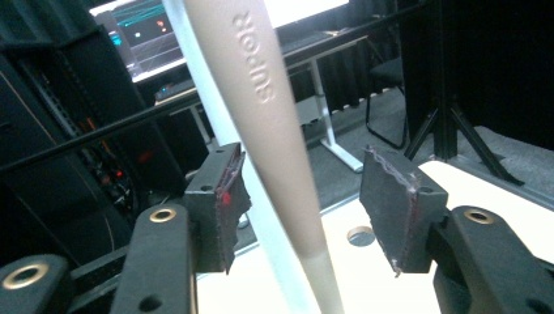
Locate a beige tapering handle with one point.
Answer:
[264,118]

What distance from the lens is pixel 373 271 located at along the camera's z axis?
423 millimetres

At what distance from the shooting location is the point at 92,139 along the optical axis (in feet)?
3.04

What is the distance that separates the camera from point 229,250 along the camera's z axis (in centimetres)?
8.4

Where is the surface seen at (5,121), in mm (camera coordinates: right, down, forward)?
(-1073, -144, 1115)

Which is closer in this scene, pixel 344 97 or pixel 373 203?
pixel 373 203

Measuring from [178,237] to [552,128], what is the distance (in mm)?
1468

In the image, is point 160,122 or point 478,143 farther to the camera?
point 160,122

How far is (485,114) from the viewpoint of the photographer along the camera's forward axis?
4.084 ft

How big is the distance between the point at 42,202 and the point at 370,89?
2175mm

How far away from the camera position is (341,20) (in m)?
1.89

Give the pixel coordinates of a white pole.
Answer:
(261, 216)

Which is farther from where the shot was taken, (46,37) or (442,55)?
(46,37)

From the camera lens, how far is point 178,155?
6.421 ft

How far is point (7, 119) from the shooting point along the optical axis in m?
1.11

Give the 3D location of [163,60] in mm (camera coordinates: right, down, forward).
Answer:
(-603, -514, 1507)

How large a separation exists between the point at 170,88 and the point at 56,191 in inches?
27.62

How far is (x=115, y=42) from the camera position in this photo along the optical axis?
1427 millimetres

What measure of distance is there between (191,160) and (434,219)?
2036 millimetres
